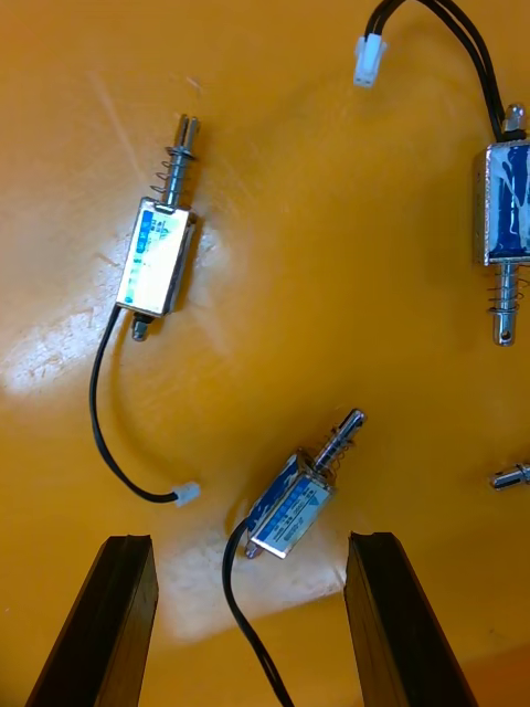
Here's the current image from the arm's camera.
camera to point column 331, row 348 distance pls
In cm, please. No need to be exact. Roughly 13 cm.
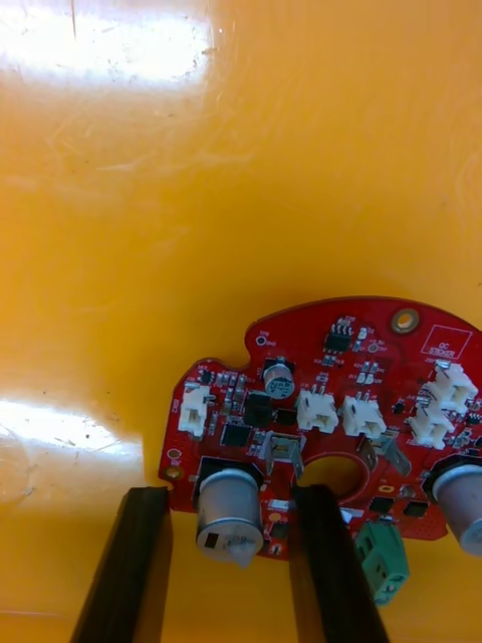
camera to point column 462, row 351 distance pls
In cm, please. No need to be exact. Roughly 9 cm.
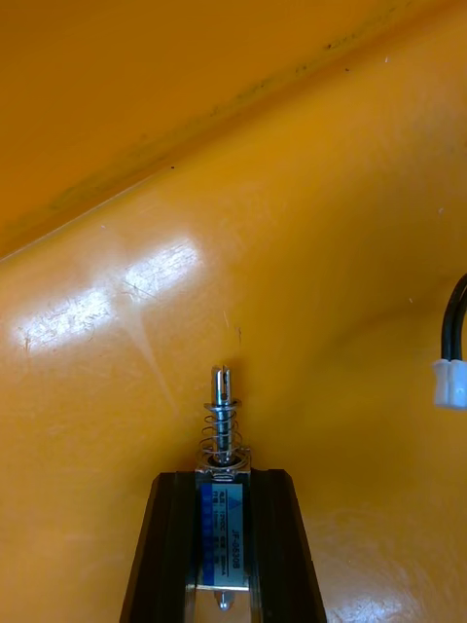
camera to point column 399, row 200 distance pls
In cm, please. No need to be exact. Roughly 10 cm.
